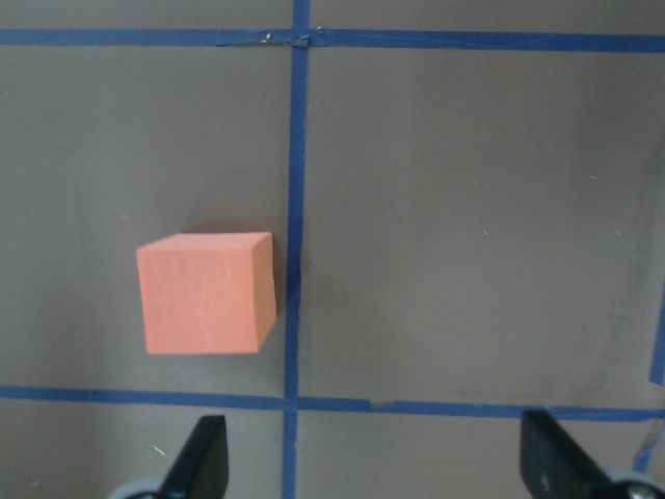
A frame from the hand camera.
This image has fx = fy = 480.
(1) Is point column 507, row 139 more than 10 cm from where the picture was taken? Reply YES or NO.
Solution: YES
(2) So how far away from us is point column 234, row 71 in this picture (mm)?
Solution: about 288 mm
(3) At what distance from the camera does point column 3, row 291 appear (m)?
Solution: about 0.32 m
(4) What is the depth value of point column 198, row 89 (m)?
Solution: about 0.29 m
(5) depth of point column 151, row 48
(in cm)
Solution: about 29 cm
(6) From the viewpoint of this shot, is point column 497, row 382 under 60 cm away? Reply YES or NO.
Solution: YES
